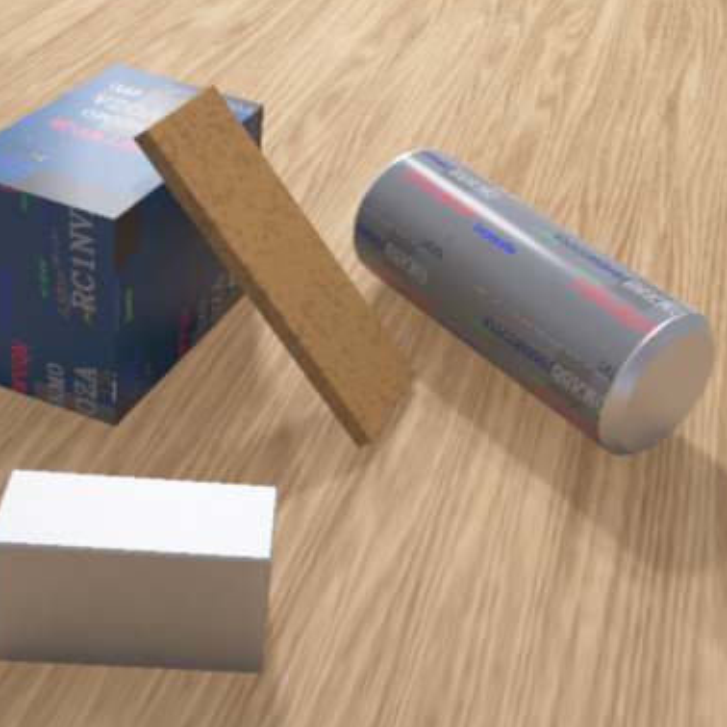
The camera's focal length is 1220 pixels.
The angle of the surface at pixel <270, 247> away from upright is 44 deg.
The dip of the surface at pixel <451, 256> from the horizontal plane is 61 deg.
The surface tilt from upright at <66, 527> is 90 deg.
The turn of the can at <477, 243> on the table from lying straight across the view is 52 deg.
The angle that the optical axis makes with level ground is 36 deg.
